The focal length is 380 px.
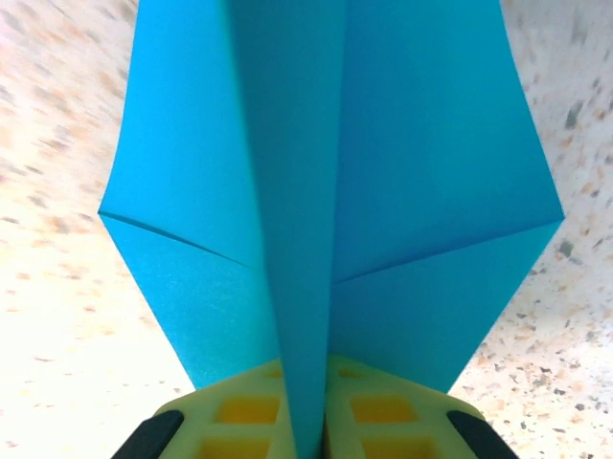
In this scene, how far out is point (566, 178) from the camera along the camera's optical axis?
8.9 centimetres

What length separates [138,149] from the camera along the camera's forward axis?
0.273 feet

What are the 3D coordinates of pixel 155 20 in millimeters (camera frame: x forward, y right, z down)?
(78, -32, -45)

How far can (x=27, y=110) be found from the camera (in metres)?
0.094

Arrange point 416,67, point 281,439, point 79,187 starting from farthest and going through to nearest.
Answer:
point 79,187
point 416,67
point 281,439

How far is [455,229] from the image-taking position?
0.083 metres

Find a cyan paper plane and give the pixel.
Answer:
(326, 163)

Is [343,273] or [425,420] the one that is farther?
[343,273]

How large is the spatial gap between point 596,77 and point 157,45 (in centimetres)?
9.7

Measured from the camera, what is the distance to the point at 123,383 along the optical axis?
112mm

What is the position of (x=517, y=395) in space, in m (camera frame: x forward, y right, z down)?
(0.104, 0.059, 0.046)

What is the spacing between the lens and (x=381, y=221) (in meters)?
0.082

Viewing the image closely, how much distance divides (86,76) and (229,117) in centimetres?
4.1

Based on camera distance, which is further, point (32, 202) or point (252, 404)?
point (32, 202)

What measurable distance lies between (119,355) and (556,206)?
0.405 feet

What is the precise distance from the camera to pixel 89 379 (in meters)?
0.112

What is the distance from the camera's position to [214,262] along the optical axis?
0.087 meters
